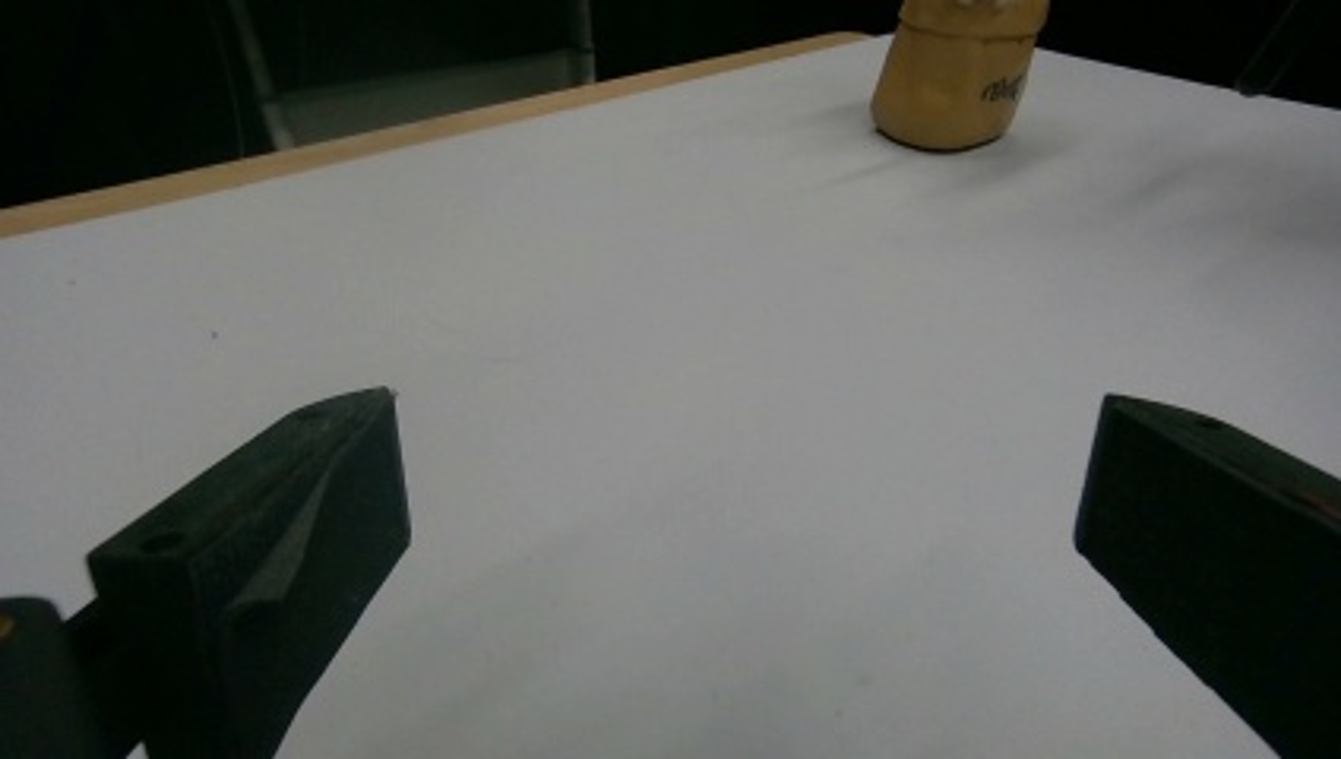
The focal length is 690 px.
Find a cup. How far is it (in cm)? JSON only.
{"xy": [956, 74], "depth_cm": 35.7}
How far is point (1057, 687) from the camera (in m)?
0.148
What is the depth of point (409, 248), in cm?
29.7
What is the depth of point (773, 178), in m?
0.360
